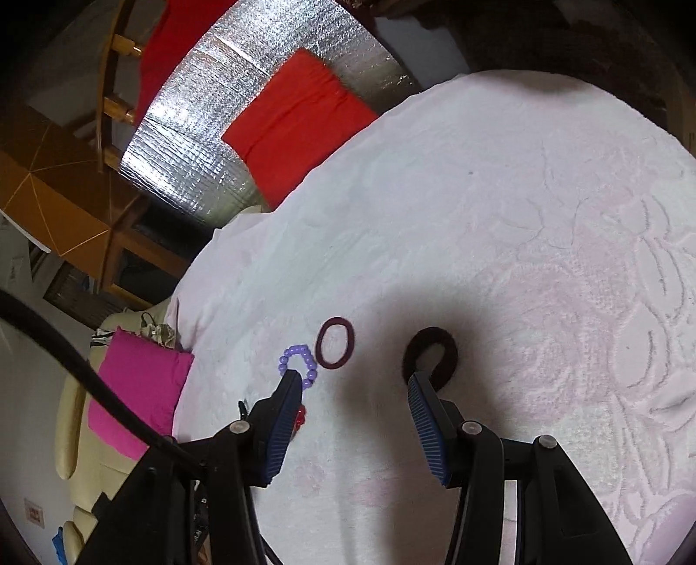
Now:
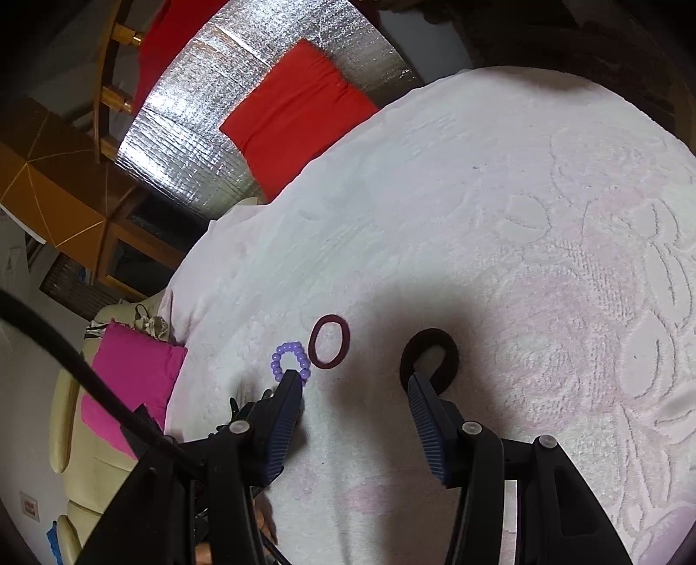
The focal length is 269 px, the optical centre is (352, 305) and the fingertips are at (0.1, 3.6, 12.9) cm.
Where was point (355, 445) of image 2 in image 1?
[360, 441]
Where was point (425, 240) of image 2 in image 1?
[424, 244]
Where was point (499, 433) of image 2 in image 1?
[498, 429]
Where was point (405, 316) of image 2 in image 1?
[406, 317]
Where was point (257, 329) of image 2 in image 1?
[263, 334]
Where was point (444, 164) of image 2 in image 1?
[441, 170]
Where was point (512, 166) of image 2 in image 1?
[505, 170]
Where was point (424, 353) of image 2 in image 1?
[425, 350]
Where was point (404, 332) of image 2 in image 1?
[405, 332]
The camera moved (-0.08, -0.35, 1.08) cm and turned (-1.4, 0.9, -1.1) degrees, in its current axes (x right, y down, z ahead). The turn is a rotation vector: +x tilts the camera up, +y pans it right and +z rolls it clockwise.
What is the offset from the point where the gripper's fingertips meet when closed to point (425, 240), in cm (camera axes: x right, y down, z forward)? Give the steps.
Match in image 1: (424, 244)
Lens distortion: small
Corrected for the turn = (424, 244) rotated by (1.4, -0.9, 1.1) degrees = (421, 239)
Parallax in x = 421 - 425 = -4 px, too small to triangulate
Depth by eye: about 22.4 cm
Right of the camera: about 6.4 cm
Down from the camera: about -5.8 cm
Offset = (right, down, depth) - fingertips = (6.4, -5.8, 22.4) - (0.1, 3.6, 12.9) = (6.3, -9.4, 9.5) cm
Between the fingers? no
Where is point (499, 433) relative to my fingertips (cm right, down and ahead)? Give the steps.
Match in image 1: (498, 429)
Lens distortion: too large to triangulate
Depth by eye: about 12.6 cm
Right of the camera: about 8.6 cm
Down from the camera: about 7.4 cm
Offset = (right, down, depth) - fingertips = (8.6, 7.4, 12.6) - (0.1, 3.6, 12.9) = (8.5, 3.8, -0.3) cm
Between the fingers? no
